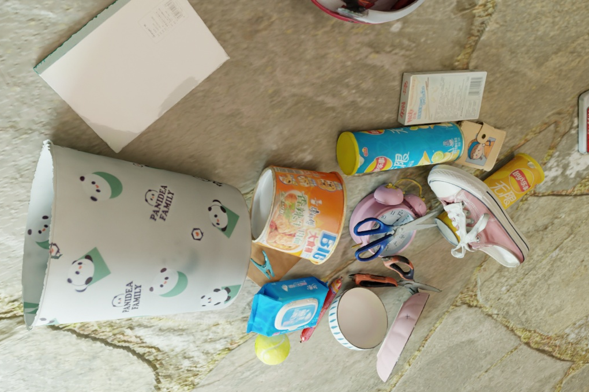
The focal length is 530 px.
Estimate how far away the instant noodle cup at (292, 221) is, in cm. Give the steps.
Edges: (313, 170), (313, 263)
Real size ~ 14.5 cm
Size in the image = 263 - 170 = 93 px
Depth = focal length * real size / size in the image = 530 * 14.5 / 93 = 82.6 cm
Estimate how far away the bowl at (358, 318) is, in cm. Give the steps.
Edges: (358, 286), (358, 350)
Real size ~ 12.1 cm
Size in the image = 350 - 286 = 64 px
Depth = focal length * real size / size in the image = 530 * 12.1 / 64 = 100.2 cm
